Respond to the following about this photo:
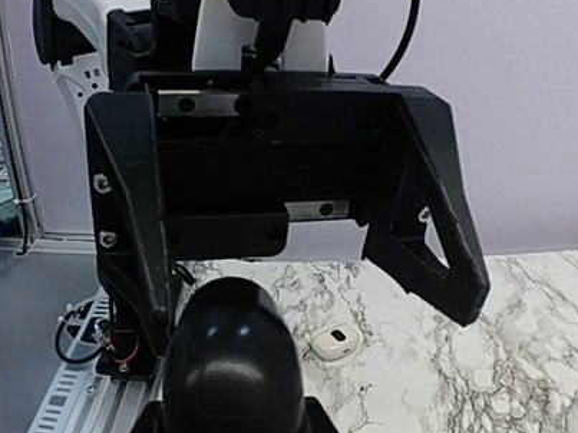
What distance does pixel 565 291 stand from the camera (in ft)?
2.107

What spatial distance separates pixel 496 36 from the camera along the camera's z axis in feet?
2.113

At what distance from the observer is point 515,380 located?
1.661 feet

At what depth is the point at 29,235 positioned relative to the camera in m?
0.756

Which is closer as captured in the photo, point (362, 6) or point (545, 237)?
point (362, 6)

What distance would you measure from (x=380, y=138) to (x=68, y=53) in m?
0.393

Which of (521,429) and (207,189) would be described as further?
(521,429)

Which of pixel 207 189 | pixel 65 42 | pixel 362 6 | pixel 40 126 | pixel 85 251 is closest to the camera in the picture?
pixel 207 189

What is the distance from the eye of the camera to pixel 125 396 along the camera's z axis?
490 mm

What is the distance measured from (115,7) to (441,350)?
49.9 centimetres

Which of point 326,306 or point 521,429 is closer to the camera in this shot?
point 521,429

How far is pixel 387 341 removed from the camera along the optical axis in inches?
22.64

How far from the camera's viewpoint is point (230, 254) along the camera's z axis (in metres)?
0.187

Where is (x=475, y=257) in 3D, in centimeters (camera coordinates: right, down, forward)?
(5.1, 1.2, 13.0)

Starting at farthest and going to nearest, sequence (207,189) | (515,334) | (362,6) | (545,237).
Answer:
(545,237)
(362,6)
(515,334)
(207,189)

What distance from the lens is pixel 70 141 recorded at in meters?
0.705

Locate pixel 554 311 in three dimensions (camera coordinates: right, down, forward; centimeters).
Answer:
(36.4, 13.5, 60.7)

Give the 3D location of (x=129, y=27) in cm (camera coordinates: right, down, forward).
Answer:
(-9.8, -11.7, 28.1)

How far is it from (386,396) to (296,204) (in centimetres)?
37.9

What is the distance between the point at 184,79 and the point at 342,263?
586mm

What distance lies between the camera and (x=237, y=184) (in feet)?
0.597

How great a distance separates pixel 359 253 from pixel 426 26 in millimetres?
353

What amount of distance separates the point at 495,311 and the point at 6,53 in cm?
79.4
